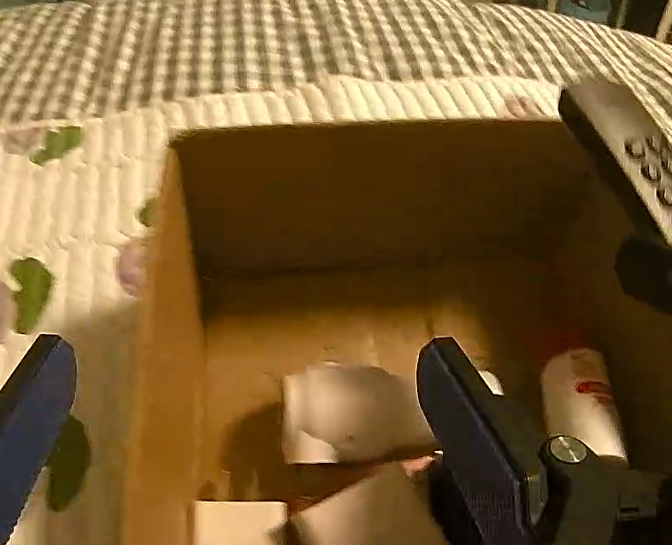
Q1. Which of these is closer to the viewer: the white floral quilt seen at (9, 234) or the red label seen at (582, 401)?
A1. the red label

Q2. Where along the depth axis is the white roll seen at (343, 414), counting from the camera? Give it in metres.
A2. The camera is 0.213 metres from the white roll seen at (343, 414).

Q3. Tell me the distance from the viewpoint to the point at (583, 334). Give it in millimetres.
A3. I'd estimate 275 millimetres.

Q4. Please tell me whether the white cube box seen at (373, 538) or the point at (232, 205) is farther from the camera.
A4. The point at (232, 205) is the more distant one.

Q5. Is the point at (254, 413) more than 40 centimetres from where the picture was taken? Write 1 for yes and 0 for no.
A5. 0

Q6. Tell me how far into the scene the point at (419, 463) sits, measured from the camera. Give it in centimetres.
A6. It's roughly 21.5 centimetres from the lens.

